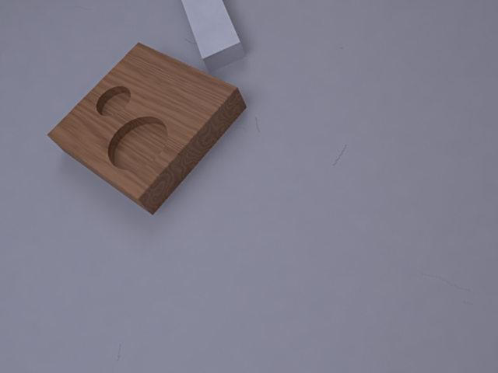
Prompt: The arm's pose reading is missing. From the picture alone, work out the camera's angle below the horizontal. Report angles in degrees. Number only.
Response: 54

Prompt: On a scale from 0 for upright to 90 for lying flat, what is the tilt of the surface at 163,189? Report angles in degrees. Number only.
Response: 0

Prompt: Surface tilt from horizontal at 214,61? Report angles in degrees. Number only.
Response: 90

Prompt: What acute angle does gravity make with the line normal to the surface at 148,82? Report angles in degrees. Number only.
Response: 0

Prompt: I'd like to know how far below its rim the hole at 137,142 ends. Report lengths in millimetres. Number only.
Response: 8

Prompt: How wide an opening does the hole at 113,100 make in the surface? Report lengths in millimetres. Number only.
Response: 27

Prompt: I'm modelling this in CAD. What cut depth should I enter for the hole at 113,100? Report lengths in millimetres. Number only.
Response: 8

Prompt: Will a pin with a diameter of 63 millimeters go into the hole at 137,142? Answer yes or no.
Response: no

